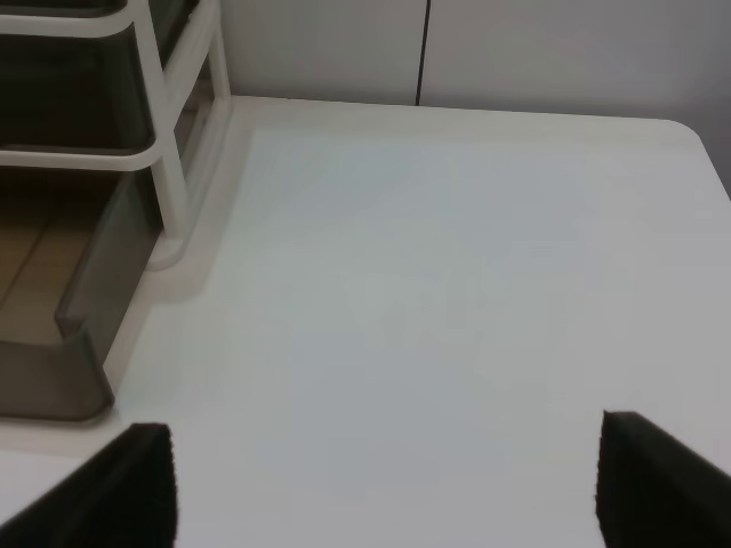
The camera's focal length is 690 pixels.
Query: Operator question: is the bottom drawer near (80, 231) on the right of the gripper?
Result: no
Query: How far ahead of the fingertips, along the approach axis, is the bottom drawer? Answer in a sentence.
Result: The fingertips would draw level with the bottom drawer after a forward move of 14 in.
